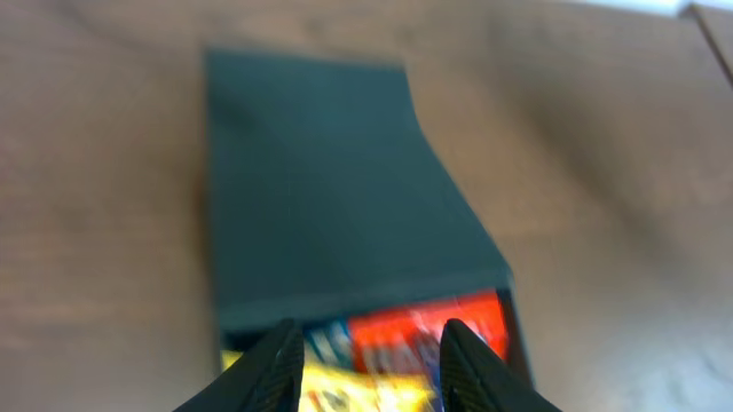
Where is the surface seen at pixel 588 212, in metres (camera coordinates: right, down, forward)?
(0.258, 0.006, 0.435)

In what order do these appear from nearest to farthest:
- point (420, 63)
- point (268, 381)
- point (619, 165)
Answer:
point (268, 381)
point (420, 63)
point (619, 165)

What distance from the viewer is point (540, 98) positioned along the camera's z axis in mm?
468

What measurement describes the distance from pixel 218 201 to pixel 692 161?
667 millimetres

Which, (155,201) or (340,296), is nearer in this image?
(340,296)

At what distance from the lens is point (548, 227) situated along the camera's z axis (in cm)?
40.4

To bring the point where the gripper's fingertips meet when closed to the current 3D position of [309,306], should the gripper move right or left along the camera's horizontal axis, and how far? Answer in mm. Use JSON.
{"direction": "left", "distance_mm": 32}

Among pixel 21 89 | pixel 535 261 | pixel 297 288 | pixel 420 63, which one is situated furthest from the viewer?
pixel 420 63

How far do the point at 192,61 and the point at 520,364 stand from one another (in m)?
0.351

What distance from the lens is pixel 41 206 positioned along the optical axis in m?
0.245

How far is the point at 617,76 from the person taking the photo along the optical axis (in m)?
0.552

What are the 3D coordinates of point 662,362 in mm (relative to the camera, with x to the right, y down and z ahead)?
(323, 171, 406)

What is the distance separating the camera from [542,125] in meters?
0.454

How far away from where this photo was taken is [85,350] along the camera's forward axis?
0.230 meters

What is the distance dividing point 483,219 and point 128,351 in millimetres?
315

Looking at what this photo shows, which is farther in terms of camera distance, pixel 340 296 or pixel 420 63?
pixel 420 63

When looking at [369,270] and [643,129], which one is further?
[643,129]

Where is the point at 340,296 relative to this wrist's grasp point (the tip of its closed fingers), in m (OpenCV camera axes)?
(-0.016, 0.019, 0.122)

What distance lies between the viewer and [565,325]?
372 mm

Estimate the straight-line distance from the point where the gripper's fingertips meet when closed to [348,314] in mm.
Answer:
124

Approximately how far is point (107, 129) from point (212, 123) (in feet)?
0.242

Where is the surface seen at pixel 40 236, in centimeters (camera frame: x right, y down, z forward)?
(-21.5, 1.9, 24.0)

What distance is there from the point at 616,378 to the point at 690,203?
0.306 metres

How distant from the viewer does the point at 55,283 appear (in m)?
0.235

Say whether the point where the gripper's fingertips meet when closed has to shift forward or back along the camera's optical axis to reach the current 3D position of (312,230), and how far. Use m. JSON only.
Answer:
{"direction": "forward", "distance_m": 0.152}

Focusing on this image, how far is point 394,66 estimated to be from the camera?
0.395m

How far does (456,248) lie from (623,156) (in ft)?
1.219
